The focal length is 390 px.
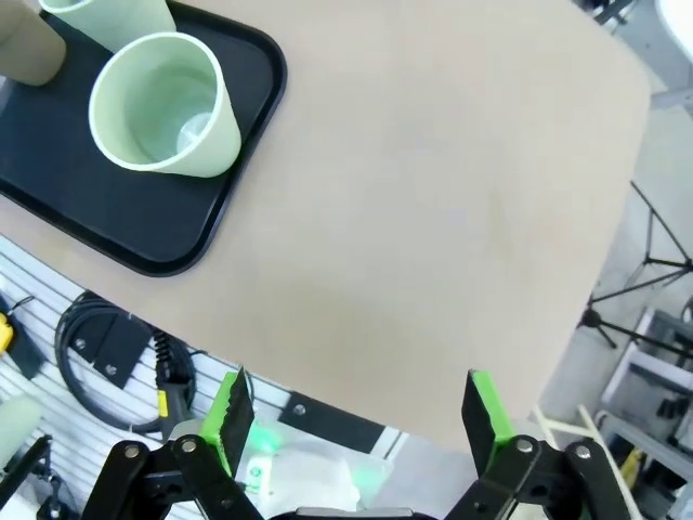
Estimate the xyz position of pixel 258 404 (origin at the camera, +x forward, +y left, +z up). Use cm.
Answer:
(54.2, 13.2, -19.4)

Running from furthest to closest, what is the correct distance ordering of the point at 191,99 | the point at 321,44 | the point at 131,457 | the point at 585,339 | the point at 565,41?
1. the point at 585,339
2. the point at 565,41
3. the point at 321,44
4. the point at 191,99
5. the point at 131,457

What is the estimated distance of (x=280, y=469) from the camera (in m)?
0.520

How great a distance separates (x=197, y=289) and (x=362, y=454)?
372 mm

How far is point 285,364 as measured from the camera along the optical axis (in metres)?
0.386

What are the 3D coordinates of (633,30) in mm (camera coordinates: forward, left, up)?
(1339, -1466, 1235)

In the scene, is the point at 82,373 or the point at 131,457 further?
the point at 82,373

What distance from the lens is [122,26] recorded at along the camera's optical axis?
234 millimetres

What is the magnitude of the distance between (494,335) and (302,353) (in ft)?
0.694

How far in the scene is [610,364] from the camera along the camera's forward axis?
5.254ft

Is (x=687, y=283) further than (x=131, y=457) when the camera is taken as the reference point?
Yes

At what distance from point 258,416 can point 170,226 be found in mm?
321

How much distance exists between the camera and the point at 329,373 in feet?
1.292

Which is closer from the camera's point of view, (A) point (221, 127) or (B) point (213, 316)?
(A) point (221, 127)

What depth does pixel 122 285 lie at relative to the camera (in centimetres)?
35.4

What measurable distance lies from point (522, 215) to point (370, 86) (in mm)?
213

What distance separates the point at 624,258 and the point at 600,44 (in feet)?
5.070

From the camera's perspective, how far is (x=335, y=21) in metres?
0.346

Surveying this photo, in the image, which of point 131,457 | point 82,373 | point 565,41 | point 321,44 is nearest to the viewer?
point 131,457

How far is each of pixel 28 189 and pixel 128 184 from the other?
0.135 metres

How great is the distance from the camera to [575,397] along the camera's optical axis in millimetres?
1599

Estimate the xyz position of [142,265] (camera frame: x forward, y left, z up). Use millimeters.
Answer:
(345, 200, 5)

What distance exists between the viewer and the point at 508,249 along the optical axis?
404 millimetres
